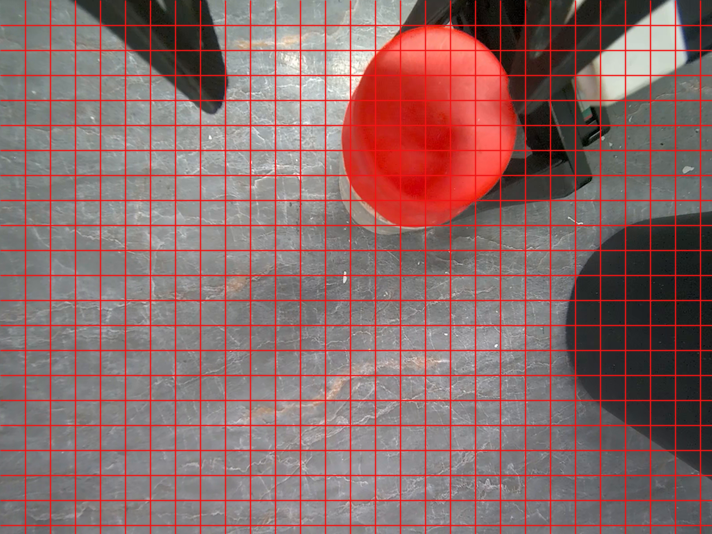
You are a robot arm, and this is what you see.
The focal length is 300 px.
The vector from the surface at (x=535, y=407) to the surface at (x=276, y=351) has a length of 23.4 centimetres.
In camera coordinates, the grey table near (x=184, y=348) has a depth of 24.0 centimetres.
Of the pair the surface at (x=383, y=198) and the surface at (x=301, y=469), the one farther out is the surface at (x=301, y=469).
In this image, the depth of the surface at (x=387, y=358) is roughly 25.1 centimetres.
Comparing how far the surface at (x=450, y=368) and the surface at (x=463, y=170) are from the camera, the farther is the surface at (x=450, y=368).
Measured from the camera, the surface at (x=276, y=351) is 24.5 centimetres away.
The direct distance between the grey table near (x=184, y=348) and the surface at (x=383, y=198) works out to 20.7 centimetres.
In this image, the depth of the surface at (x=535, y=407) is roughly 26.3 centimetres.
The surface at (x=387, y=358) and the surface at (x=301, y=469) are 11.3 centimetres apart.
